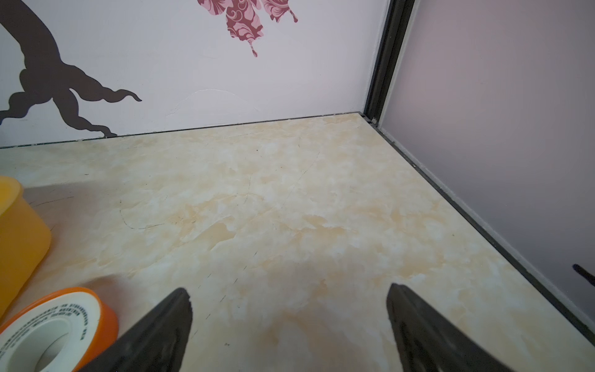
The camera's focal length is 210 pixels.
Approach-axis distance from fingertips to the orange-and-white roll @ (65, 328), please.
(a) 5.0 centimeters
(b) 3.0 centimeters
b
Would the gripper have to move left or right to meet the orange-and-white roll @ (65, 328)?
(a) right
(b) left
b
